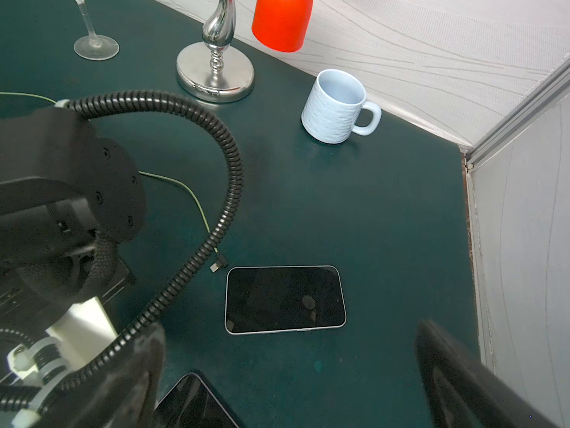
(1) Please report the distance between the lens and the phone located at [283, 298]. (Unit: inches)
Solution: Approximately 13.1 inches.
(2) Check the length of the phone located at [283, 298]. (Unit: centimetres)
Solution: Approximately 15.4 centimetres.
